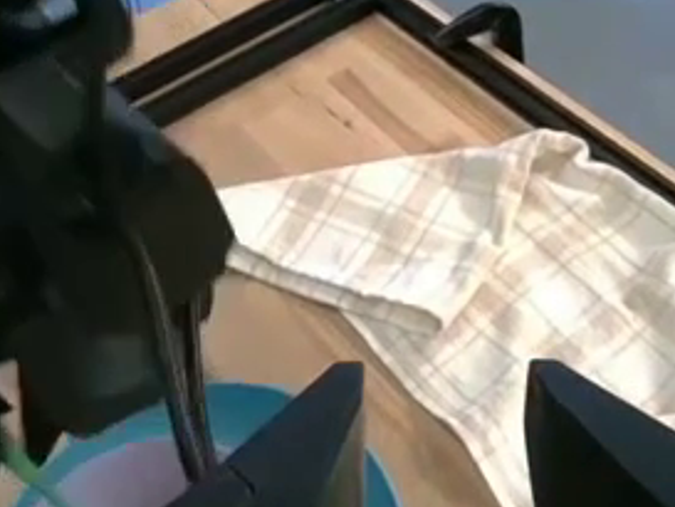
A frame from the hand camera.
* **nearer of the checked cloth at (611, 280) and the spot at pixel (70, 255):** spot at pixel (70, 255)
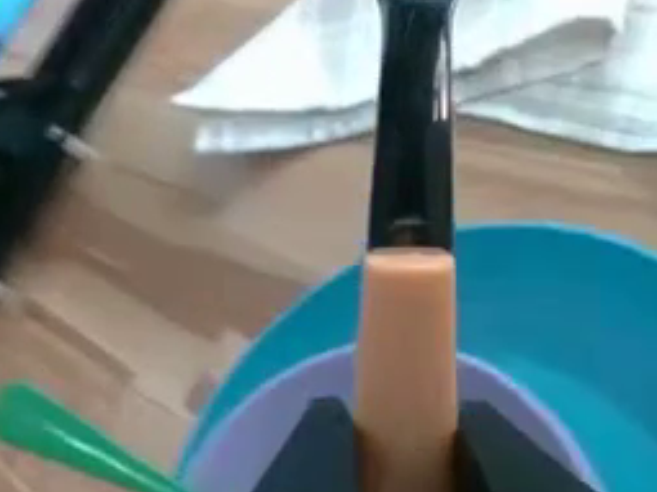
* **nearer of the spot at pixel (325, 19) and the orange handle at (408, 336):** orange handle at (408, 336)
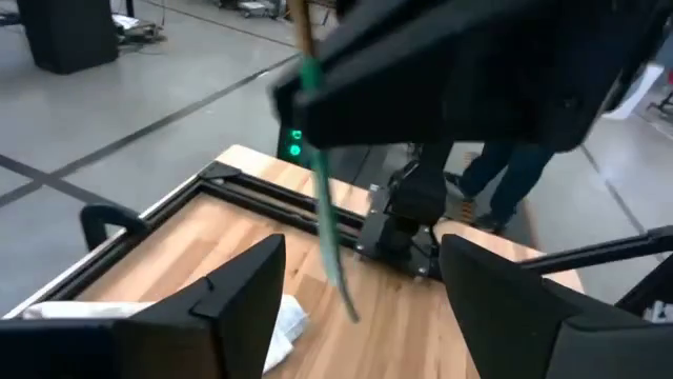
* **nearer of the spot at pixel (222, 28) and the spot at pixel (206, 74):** spot at pixel (206, 74)
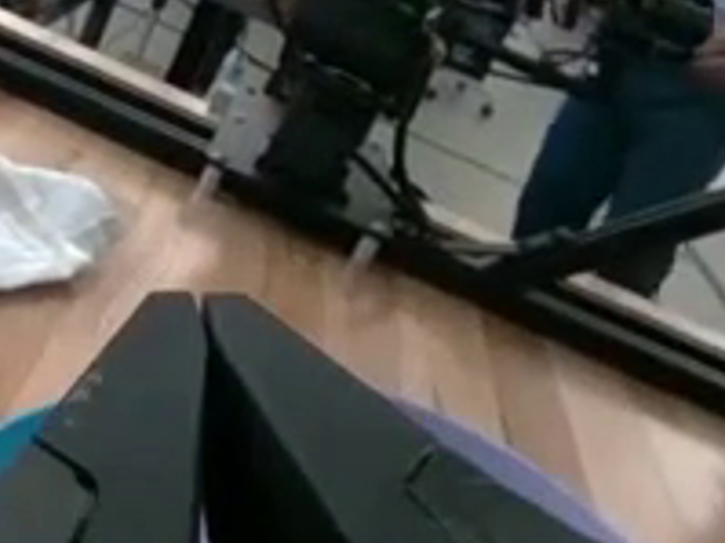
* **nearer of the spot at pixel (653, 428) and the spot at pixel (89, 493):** spot at pixel (89, 493)
